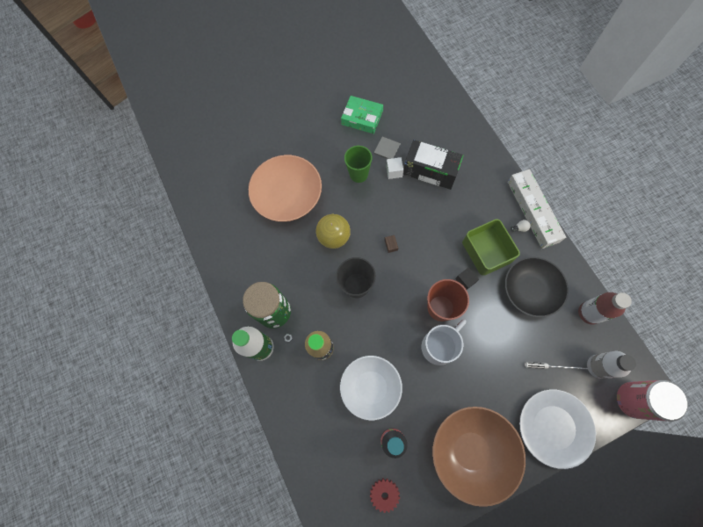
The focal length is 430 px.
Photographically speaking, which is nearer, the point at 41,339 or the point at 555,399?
the point at 555,399

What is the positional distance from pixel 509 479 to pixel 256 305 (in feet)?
1.973

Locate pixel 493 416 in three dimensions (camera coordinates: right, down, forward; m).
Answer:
(0.286, 0.309, 0.870)

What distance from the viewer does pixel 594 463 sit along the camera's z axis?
1.082 meters

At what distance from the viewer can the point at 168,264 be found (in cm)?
190.7

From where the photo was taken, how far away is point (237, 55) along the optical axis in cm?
121.5

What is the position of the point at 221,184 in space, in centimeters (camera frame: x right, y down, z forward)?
(-32.9, -20.2, 109.7)

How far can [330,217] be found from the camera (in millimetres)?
984

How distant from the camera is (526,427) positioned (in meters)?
0.890

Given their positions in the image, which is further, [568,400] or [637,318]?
[637,318]

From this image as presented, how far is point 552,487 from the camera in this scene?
1073 millimetres

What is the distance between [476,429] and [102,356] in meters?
1.579

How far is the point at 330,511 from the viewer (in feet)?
2.850

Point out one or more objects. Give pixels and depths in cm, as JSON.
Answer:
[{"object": "box", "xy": [432, 164], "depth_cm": 101.7}, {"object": "bowl", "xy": [371, 387], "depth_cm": 93.3}, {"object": "bottle", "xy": [319, 345], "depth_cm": 85.1}, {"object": "can", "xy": [652, 400], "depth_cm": 80.6}]

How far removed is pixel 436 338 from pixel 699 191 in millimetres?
1736

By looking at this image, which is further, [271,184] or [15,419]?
[15,419]

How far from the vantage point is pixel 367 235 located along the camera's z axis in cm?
104.1

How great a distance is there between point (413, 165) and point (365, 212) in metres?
0.161
